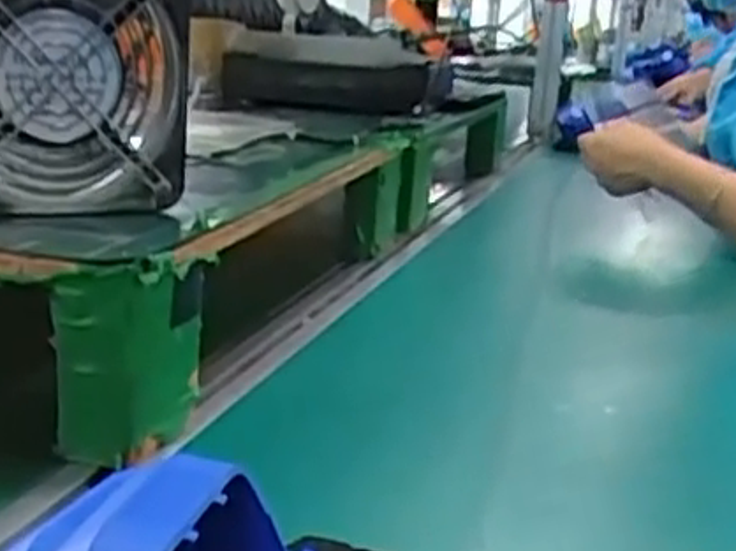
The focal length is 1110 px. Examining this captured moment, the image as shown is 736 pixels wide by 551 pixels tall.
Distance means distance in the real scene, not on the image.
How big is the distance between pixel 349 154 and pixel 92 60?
0.408 metres

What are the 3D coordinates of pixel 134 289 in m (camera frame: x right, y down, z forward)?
(-0.110, 0.007, 0.516)

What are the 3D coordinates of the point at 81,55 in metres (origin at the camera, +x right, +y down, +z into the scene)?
(-0.158, -0.121, 0.603)

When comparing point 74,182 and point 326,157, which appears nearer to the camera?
point 74,182

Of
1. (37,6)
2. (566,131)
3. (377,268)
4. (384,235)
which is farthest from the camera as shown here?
(566,131)

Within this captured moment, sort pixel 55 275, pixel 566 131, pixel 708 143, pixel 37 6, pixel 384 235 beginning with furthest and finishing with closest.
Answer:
pixel 566 131, pixel 708 143, pixel 384 235, pixel 37 6, pixel 55 275

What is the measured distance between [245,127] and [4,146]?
472 millimetres

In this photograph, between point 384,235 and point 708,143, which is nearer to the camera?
point 384,235

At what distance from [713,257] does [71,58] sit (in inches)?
31.86

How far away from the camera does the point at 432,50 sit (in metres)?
2.314

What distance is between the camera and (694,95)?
265.7 centimetres

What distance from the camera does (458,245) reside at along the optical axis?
116.0 centimetres

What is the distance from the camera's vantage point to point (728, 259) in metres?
1.191

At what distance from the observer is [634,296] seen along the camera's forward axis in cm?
107.8

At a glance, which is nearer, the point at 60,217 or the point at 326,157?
the point at 60,217

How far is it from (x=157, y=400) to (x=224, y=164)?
367 millimetres

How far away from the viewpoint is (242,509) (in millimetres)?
351

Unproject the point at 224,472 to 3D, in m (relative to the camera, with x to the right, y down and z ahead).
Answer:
(-0.045, 0.062, 0.346)

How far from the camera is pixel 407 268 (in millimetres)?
1024

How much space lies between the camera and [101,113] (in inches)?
23.95

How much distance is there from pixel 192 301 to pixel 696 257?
0.771 meters

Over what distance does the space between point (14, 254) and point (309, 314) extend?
355 millimetres

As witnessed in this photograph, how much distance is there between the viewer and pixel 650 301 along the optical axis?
1069 mm
